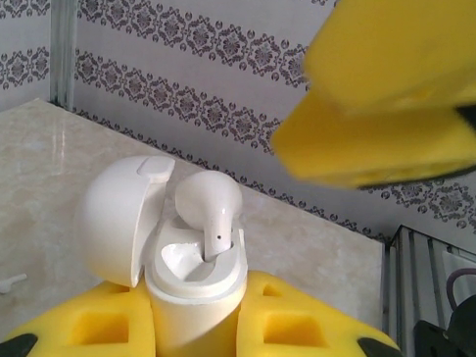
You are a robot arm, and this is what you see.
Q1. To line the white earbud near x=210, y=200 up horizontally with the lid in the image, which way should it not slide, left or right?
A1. right

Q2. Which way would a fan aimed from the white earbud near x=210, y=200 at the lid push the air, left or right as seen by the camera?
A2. left

